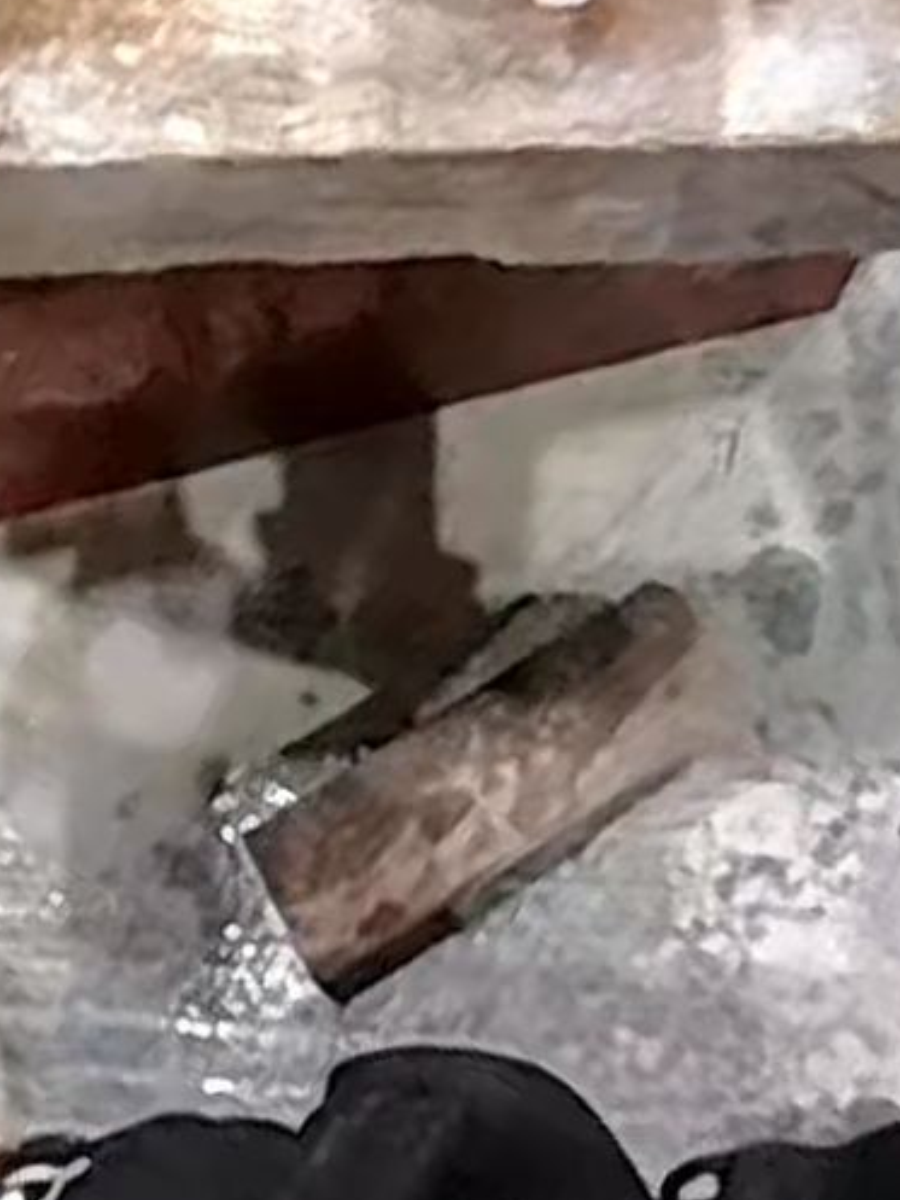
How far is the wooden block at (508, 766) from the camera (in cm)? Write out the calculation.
Opposite edges: (266, 900), (704, 630)
Actual size ≈ 29.0 cm
Apparent size = √((704 − 266)² + (900 − 630)²) = 515 px
Focal length ≈ 1920 px
Distance = focal length × actual size / apparent size = 1920 × 29.0 / 515 = 108.1 cm
